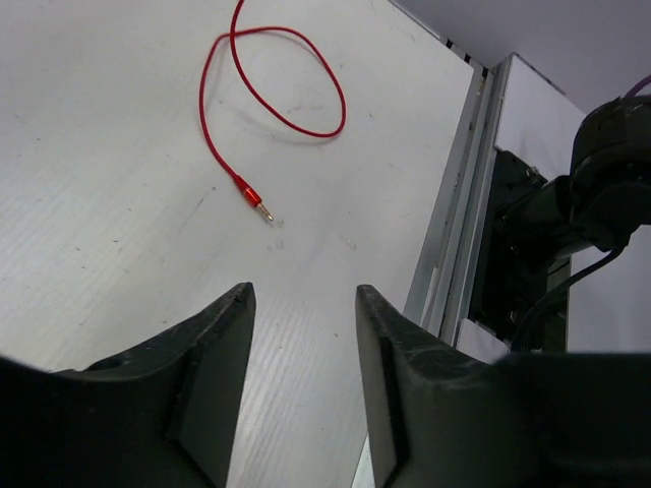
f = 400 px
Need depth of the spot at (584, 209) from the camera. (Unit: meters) 0.271
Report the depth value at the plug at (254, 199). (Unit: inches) 10.3
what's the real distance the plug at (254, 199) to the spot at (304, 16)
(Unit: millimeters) 211
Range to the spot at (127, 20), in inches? 10.9
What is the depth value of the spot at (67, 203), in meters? 0.213
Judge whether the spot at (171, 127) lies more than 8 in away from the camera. Yep
